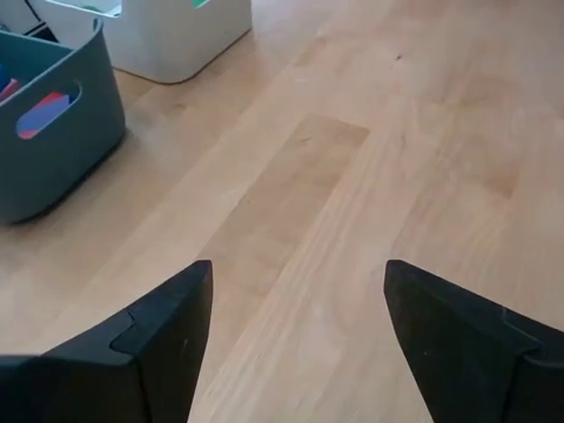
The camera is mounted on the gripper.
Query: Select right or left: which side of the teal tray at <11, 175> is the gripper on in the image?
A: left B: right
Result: B
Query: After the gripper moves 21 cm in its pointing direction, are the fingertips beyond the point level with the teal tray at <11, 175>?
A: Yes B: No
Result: A
